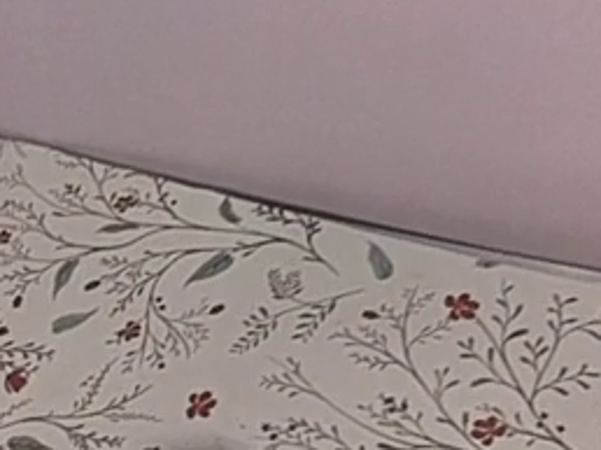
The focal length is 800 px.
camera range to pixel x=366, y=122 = 42.8 cm.
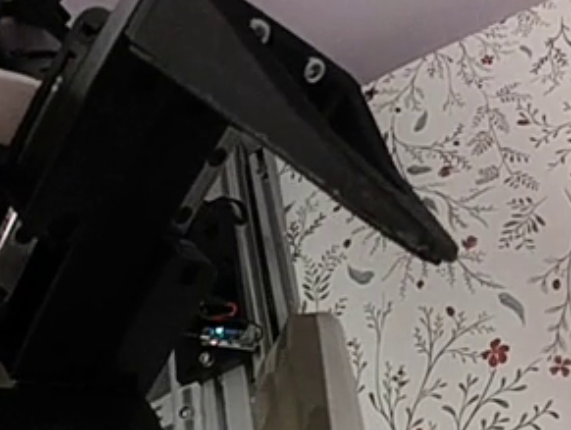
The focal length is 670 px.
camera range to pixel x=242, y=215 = 63.8 cm.
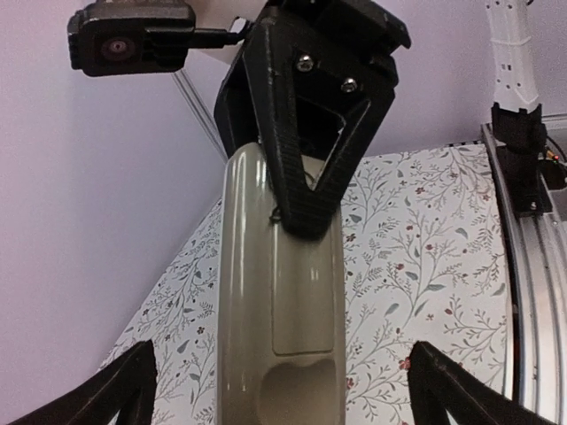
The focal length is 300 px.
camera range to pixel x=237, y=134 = 13.3 cm.
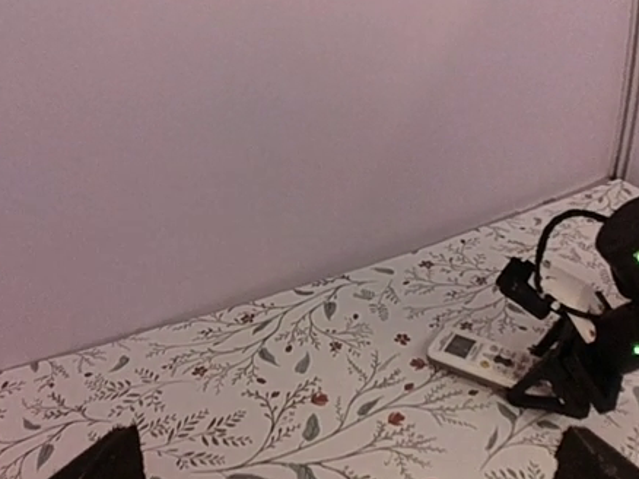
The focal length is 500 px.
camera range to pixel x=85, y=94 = 41.0 cm.
